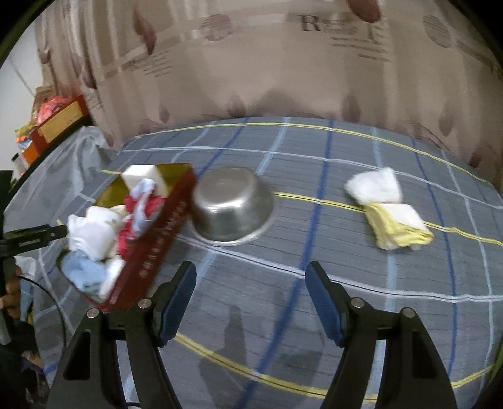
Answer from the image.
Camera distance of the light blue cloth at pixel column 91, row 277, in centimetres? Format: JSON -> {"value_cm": 16.8}
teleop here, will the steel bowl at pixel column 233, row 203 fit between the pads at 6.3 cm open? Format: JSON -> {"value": false}
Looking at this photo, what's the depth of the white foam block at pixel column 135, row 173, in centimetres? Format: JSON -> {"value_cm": 25.1}
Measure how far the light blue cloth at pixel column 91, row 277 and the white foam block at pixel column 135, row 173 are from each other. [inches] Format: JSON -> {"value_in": 6.4}
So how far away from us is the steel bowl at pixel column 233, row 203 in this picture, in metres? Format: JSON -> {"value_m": 0.218}
